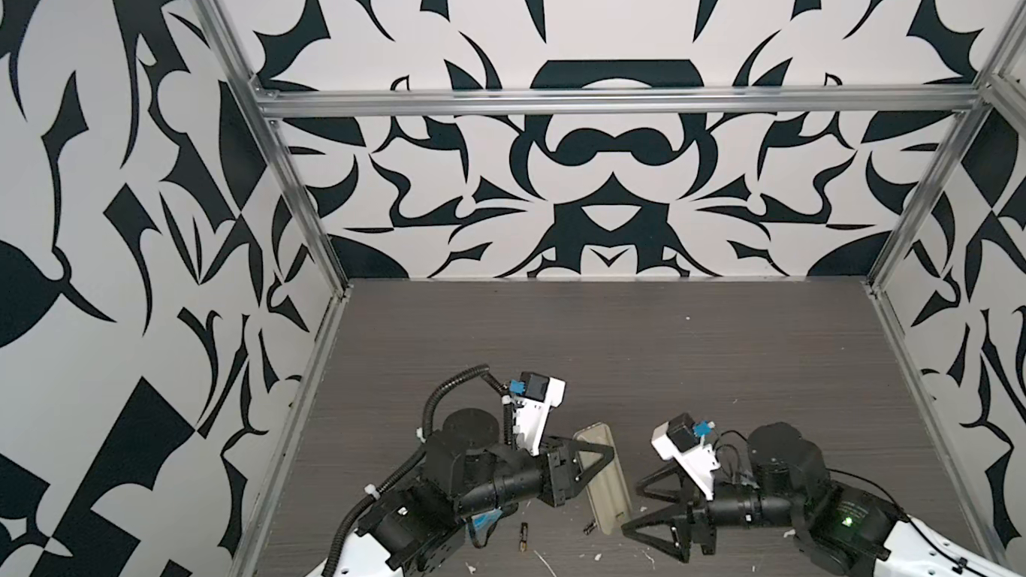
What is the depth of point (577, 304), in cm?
125.7
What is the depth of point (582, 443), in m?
0.660
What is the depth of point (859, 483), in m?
0.615
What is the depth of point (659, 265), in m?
1.253
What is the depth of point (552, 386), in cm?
65.4
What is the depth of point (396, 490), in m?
0.583
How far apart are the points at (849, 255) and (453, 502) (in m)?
1.027
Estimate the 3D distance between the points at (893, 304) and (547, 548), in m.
0.917
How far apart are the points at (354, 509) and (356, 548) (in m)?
0.049
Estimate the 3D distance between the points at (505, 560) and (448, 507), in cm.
34.4
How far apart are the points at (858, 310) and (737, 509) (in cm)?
78.1
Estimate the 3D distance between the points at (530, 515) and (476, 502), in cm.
32.9
